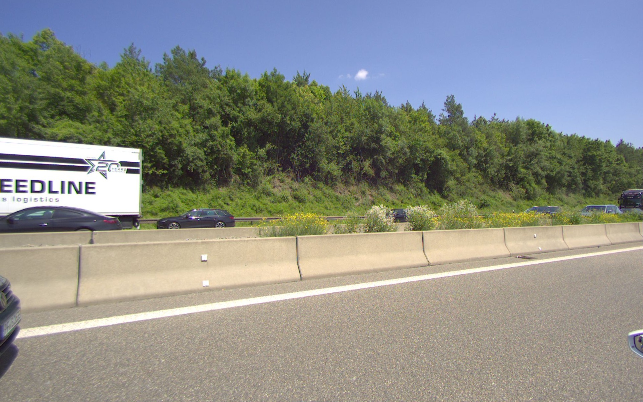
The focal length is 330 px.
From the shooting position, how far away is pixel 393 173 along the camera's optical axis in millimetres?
50430

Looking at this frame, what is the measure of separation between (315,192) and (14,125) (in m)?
28.6

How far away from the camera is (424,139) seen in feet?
163

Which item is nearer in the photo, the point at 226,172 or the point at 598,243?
the point at 598,243

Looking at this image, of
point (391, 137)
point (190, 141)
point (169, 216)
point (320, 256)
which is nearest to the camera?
point (320, 256)

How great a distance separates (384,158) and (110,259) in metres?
41.8

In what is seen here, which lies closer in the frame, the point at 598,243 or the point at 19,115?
the point at 598,243

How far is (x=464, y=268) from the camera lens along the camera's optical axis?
24.8ft

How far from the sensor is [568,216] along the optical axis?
46.9 feet

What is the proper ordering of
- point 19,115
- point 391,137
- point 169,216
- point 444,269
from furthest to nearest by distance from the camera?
point 391,137 → point 19,115 → point 169,216 → point 444,269

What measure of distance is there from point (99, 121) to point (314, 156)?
21638 millimetres

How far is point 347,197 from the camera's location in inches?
1456

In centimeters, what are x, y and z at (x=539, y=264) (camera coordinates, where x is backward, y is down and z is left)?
(-815, 145, -533)

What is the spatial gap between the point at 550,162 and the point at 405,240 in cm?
7153

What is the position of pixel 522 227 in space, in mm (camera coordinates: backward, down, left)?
(-10727, 762, -6466)

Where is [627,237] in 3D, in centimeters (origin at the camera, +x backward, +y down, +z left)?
(-1457, 144, -1342)

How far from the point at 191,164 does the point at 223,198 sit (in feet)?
13.5

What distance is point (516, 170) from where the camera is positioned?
61.3 metres

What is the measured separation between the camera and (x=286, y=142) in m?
41.1

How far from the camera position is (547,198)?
208 feet

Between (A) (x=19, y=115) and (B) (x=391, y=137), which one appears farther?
(B) (x=391, y=137)

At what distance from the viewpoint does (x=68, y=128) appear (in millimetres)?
25421

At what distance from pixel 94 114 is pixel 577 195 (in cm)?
8567
